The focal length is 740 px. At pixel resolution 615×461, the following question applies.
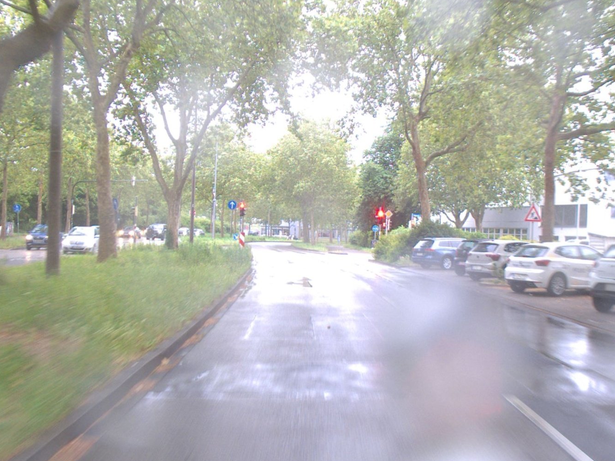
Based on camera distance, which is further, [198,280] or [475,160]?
[475,160]

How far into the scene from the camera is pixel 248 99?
3831 centimetres

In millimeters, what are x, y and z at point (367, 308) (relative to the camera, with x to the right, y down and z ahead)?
(1182, 1469, 14757)

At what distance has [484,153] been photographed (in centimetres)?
4267

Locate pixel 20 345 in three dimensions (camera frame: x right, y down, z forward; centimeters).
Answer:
(-265, 102, 706)

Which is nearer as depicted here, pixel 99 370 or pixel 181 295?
pixel 99 370

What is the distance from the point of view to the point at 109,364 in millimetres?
6932

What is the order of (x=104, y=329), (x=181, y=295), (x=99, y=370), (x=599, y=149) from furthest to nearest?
(x=599, y=149)
(x=181, y=295)
(x=104, y=329)
(x=99, y=370)

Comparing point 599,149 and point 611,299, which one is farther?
point 599,149

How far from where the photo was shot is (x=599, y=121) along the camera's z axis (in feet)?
92.9

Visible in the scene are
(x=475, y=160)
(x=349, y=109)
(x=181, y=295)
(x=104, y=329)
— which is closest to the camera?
(x=104, y=329)

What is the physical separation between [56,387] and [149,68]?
2363cm

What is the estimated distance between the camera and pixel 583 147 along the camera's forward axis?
27.8 m

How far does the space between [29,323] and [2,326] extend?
0.32 m

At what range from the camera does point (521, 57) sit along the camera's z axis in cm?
1781

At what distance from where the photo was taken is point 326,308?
1432 centimetres

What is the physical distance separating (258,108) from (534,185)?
128ft

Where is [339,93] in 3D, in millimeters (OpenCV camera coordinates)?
(1797, -7375, 41999)

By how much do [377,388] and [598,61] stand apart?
1719cm

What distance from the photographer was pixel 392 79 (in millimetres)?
34782

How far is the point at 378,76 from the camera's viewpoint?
35231 millimetres

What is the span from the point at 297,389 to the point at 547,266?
1480 centimetres

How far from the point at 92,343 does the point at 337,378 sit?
7.72ft
